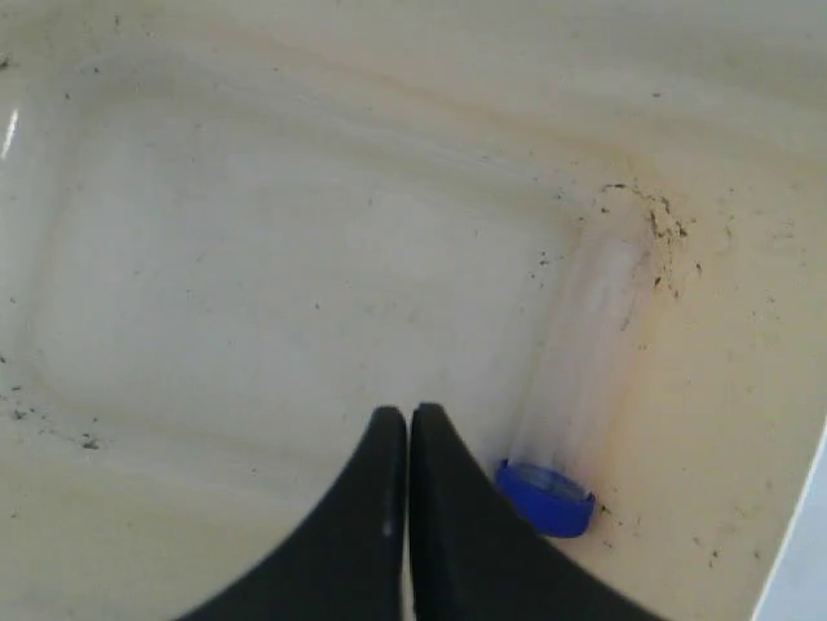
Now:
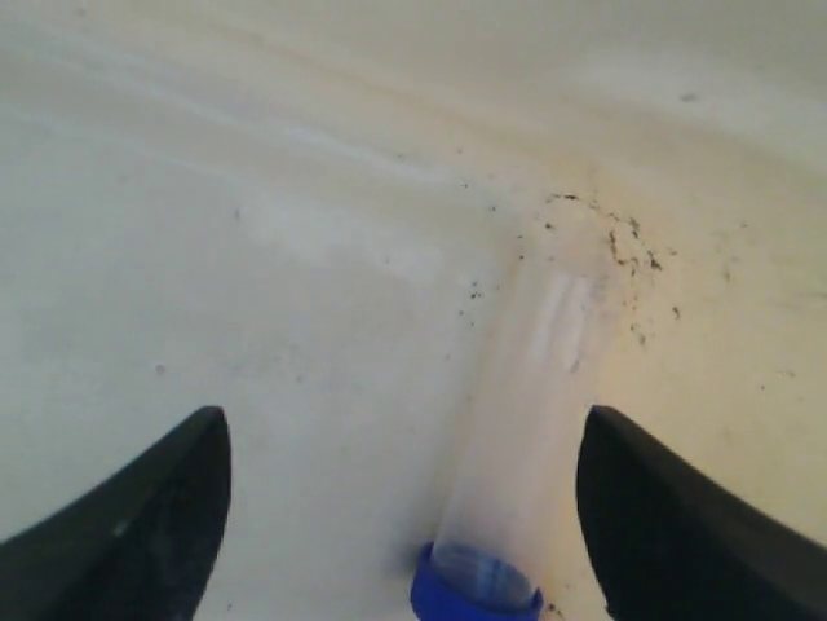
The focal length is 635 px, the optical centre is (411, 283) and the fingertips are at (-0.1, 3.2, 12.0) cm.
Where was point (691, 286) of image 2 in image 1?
[707, 245]
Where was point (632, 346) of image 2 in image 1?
[669, 300]
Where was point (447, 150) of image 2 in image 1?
[521, 152]
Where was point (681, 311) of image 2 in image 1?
[702, 266]
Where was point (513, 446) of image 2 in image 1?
[571, 383]
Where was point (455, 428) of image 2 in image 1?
[527, 367]
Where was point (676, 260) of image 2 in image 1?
[696, 226]
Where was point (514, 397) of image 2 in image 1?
[574, 343]
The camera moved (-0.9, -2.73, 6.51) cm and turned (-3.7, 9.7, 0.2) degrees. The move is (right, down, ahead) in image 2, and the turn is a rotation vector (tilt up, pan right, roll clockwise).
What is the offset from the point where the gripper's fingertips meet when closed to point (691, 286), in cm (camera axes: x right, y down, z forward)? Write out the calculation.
Match in image 1: (707, 245)
Lens distortion: small
Without the rotation = (707, 245) rotated by (3.7, -9.7, -0.2) degrees = (586, 206)
Shift in x = 586 - 691 = -105 px
Pixels from centre = 586 - 411 = 175 px
Depth = (focal length · move right - pixels from centre · move ahead) / shift = (635 · (-0.9) - 175 · 6.51) / (-105) = (-571.5 - 1139.25) / (-105) = -1710.75 / (-105) = 16.3 cm
Right of the camera = (x - centre x) · depth / focal length = (691 - 411) · 16.3 / 635 = 7.2 cm
Down from the camera = (y - centre y) · depth / focal length = (286 - 283) · 16.3 / 635 = 0.1 cm
From the fingertips = (right, down, depth) - fingertips = (7.2, 0.1, 16.3) - (-0.1, 3.2, 12.0) = (7.3, -3.1, 4.3) cm
Between the fingers? no
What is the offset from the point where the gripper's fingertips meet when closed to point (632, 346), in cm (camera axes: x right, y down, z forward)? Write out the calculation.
Match in image 1: (669, 300)
Lens distortion: small
Without the rotation = (669, 300) rotated by (3.7, -9.7, -0.2) degrees = (551, 258)
Shift in y = 258 - 346 = -88 px
Pixels from centre = 258 - 283 = -25 px
Depth = (focal length · move down - pixels from centre · move ahead) / shift = (635 · (-2.73) - (-25) · 6.51) / (-88) = (-1733.55 - (-162.75)) / (-88) = -1570.8 / (-88) = 17.8 cm
Right of the camera = (x - centre x) · depth / focal length = (632 - 411) · 17.8 / 635 = 6.2 cm
Down from the camera = (y - centre y) · depth / focal length = (346 - 283) · 17.8 / 635 = 1.8 cm
From the fingertips = (right, down, depth) - fingertips = (6.2, 1.8, 17.8) - (-0.1, 3.2, 12.0) = (6.3, -1.4, 5.8) cm
Between the fingers? no
